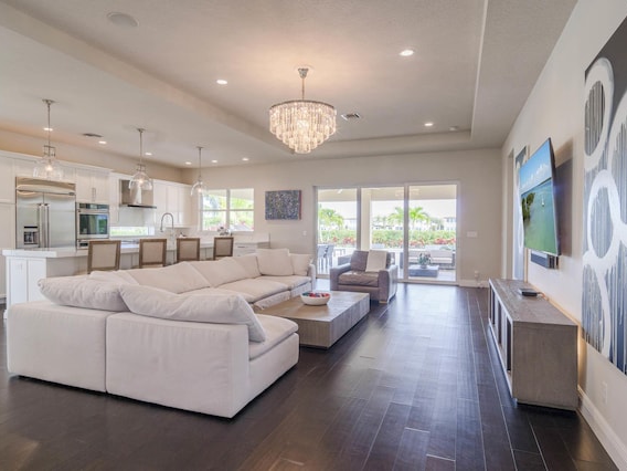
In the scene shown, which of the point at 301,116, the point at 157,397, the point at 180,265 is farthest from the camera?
the point at 180,265

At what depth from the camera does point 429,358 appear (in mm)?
3482

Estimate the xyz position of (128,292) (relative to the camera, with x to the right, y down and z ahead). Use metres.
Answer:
(-1.35, 0.41, 2.69)

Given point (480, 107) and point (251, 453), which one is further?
point (480, 107)

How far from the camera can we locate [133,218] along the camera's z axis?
8.66 m

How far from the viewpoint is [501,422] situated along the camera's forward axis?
92.9 inches

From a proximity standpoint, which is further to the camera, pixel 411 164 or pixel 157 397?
pixel 411 164

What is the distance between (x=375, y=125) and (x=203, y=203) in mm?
5693

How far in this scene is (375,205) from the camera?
857 centimetres

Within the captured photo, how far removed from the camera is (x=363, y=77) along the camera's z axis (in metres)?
4.48

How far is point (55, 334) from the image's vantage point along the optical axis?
2.87m

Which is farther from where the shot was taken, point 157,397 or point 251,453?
point 157,397

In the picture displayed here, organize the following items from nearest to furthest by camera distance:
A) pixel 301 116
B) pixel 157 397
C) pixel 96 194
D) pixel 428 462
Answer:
pixel 428 462
pixel 157 397
pixel 301 116
pixel 96 194

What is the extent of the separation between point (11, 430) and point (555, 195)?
13.7 feet

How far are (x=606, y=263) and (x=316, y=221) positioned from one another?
282 inches

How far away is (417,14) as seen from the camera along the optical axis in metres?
3.11

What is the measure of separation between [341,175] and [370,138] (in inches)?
50.2

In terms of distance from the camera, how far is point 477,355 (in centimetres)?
356

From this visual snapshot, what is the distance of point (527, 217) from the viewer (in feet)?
12.8

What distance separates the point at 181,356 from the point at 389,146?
633cm

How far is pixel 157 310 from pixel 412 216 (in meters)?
6.58

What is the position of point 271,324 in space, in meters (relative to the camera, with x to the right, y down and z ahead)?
(-0.36, 0.76, 3.15)

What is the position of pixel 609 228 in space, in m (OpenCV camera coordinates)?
(1.63, -0.04, 2.01)
